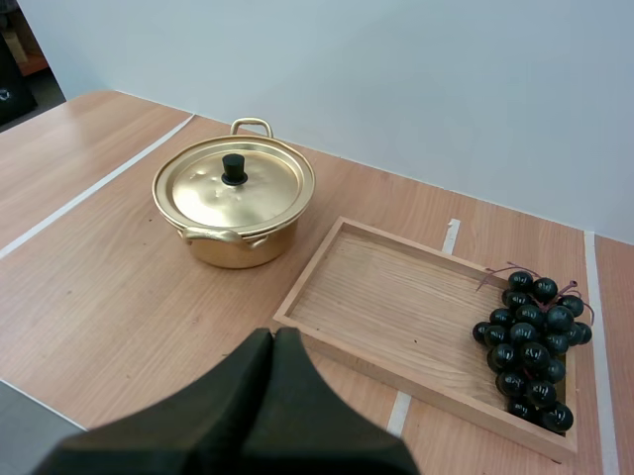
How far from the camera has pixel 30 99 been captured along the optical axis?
1.974 meters

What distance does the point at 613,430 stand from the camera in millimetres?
320

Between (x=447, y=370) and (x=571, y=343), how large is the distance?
0.106 metres

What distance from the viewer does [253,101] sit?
0.582m

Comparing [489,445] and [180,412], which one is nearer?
[180,412]

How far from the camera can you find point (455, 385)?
0.332 m

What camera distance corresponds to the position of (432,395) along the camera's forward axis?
0.317 meters

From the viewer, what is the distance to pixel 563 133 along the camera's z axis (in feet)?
1.416

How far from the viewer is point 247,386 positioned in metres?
0.078

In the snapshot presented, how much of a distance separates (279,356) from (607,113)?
1.539ft

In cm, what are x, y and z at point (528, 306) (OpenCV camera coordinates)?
(18.3, 5.7, 33.3)

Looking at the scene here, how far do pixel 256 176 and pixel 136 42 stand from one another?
0.377 m

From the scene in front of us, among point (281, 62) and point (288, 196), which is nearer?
point (288, 196)

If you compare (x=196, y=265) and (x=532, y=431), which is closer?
(x=532, y=431)

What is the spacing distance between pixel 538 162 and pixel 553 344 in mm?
247

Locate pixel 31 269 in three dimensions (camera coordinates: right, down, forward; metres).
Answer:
(-0.306, 0.030, 0.404)

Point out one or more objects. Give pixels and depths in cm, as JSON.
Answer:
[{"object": "wooden tray", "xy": [395, 297], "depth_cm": 39.5}, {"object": "gold pot", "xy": [238, 243], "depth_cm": 35.2}]

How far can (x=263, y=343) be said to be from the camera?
0.333ft
